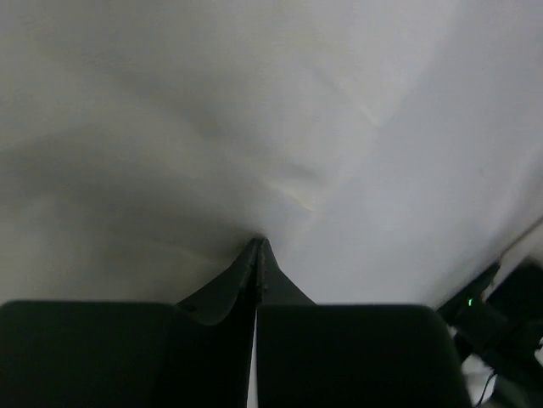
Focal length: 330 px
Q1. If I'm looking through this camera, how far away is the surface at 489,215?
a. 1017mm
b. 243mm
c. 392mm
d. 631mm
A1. c. 392mm

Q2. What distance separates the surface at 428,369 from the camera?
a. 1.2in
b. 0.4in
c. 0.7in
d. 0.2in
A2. a. 1.2in

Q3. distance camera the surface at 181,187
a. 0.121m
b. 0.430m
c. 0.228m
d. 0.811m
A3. a. 0.121m

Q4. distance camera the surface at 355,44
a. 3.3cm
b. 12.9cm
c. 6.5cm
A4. b. 12.9cm

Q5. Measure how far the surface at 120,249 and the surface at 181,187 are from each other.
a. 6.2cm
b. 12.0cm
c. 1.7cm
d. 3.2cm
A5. d. 3.2cm

